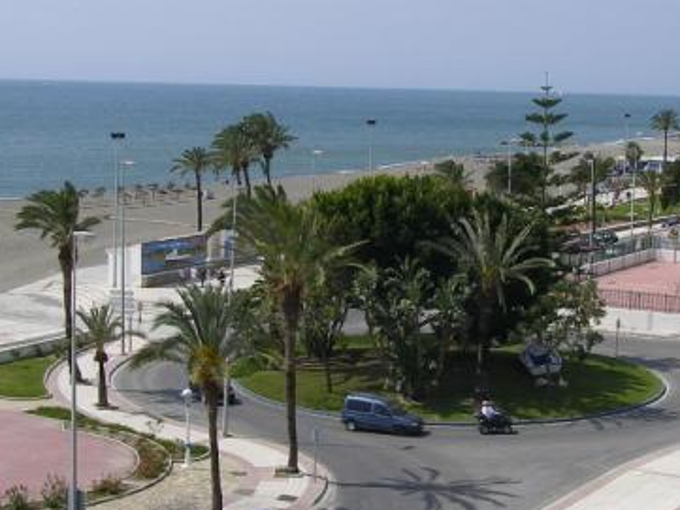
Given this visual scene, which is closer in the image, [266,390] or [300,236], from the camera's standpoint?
[300,236]

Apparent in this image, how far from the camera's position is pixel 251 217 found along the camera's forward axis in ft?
116

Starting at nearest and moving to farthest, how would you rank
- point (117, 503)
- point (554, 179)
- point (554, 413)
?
point (117, 503), point (554, 413), point (554, 179)

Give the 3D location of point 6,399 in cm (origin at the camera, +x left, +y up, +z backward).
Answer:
(1180, -514, -4429)

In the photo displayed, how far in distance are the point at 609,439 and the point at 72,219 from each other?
22.4 m

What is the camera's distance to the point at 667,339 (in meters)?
55.3

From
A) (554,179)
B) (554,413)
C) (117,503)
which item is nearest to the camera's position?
(117,503)

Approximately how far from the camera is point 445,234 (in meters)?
47.6

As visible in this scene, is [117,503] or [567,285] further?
[567,285]

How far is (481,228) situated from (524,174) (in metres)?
33.6

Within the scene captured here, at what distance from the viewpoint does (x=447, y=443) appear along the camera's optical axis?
39249mm

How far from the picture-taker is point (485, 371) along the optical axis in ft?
152

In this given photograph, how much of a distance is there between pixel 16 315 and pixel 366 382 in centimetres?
2270

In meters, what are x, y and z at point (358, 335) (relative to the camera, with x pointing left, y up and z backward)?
(-0.83, -3.52, -53.42)

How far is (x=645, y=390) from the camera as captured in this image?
4536 centimetres

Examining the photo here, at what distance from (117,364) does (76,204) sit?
6.68m

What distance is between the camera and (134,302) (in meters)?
60.9

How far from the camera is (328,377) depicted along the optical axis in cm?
4529

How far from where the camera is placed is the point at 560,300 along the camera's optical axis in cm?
4686

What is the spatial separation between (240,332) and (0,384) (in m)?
18.8

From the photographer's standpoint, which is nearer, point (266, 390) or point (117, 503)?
point (117, 503)

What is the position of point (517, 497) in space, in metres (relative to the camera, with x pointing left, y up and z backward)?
(-4.81, -6.60, -33.24)

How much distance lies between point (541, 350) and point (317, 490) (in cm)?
1484
